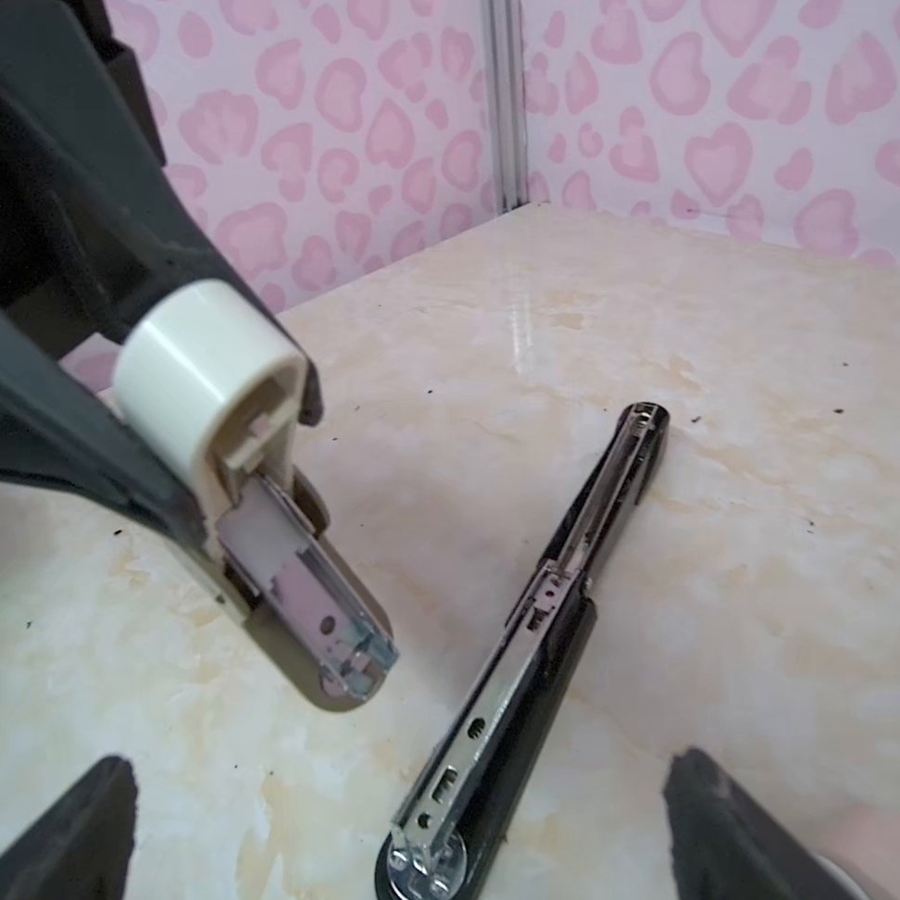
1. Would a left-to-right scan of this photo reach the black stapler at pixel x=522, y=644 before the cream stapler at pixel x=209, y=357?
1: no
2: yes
1
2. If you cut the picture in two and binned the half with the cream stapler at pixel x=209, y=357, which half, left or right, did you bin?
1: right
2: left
2
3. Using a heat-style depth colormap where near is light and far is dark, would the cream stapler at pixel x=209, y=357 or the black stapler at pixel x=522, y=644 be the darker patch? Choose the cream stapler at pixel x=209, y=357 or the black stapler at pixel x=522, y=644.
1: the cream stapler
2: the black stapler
2
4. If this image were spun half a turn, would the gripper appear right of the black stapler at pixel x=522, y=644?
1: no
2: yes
2
